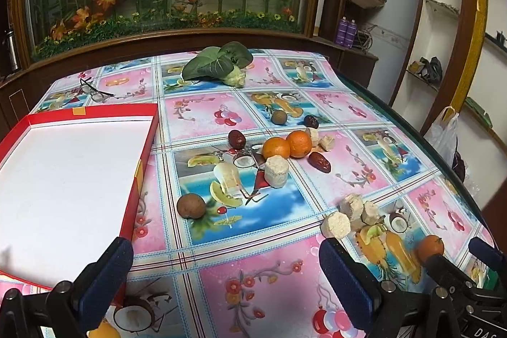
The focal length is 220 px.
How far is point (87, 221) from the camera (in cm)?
16.9
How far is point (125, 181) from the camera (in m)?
0.21
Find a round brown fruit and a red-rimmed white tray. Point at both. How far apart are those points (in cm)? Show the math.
Round brown fruit: pixel (189, 204), depth ≈ 17.9 cm
Red-rimmed white tray: pixel (53, 194), depth ≈ 18.2 cm
Offset across the image ≈ 15.2 cm
Depth offset = 18.2 - 17.9 = 0.3 cm
Straight-line distance = √(offset across the image² + depth offset²) = √(15.2² + 0.3²) = 15.2 cm
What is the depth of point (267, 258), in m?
0.17
